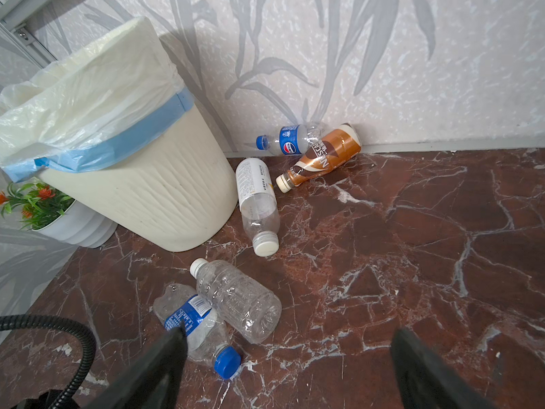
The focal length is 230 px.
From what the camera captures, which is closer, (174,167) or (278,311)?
(278,311)

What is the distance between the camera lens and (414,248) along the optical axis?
0.997ft

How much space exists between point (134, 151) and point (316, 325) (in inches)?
12.36

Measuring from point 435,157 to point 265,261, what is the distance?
328 mm

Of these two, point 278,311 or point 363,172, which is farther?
point 363,172

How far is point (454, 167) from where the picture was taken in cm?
34.6

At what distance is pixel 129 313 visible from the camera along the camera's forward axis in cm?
44.2

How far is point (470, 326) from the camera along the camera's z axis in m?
0.237

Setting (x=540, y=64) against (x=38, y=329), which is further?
(x=38, y=329)

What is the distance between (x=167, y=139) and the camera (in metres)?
0.338

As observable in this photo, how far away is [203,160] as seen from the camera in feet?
1.321

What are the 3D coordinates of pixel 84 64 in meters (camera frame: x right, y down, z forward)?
(-0.195, -0.137, 0.253)

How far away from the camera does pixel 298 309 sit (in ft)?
1.057

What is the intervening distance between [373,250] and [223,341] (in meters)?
0.242

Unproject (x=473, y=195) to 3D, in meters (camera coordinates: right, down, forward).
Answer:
(0.288, -0.012, 0.311)

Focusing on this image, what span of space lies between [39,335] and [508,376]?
30.66 inches

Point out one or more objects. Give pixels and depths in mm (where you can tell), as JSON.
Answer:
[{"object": "blue-capped bottle", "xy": [293, 141], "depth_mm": 470}, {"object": "clear white-capped bottle", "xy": [236, 301]}, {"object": "white-labelled bottle", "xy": [255, 191], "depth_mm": 397}, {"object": "crushed blue-labelled bottle", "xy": [194, 322], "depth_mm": 335}]

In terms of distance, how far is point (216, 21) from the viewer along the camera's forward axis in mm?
405
